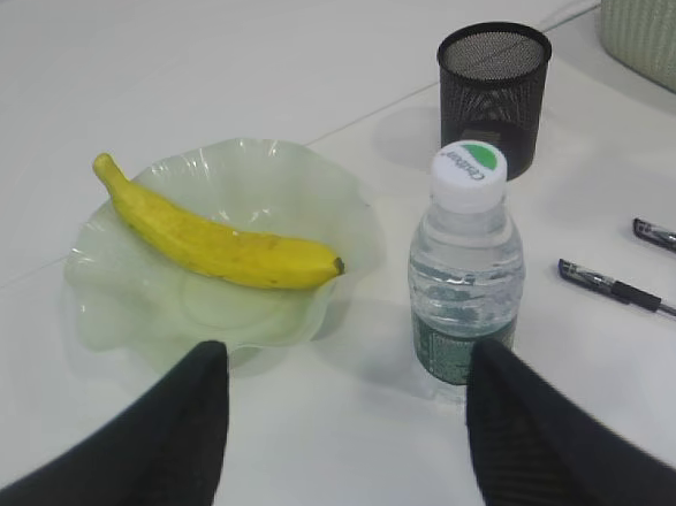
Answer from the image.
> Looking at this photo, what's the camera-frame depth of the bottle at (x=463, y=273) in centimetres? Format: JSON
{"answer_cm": 26.7}
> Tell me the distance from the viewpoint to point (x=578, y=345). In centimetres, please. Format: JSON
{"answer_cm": 37.2}
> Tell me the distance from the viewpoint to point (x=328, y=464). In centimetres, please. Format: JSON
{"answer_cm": 34.6}
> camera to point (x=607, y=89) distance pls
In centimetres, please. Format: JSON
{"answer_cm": 53.5}
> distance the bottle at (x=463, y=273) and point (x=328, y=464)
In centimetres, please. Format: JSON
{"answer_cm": 15.5}
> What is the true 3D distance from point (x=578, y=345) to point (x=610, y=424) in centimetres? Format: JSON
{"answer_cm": 5.3}
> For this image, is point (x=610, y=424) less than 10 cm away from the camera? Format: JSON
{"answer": false}
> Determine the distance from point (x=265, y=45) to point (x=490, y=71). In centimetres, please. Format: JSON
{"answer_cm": 31.4}
